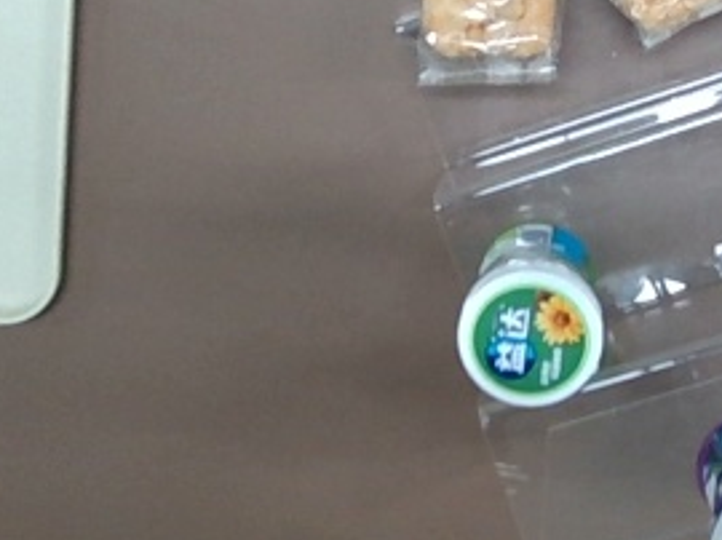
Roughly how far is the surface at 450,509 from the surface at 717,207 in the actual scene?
0.230m.
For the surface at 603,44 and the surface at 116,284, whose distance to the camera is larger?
The surface at 116,284.
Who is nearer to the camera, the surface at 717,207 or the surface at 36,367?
The surface at 717,207.
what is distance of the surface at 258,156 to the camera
0.566m.
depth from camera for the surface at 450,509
0.595m.
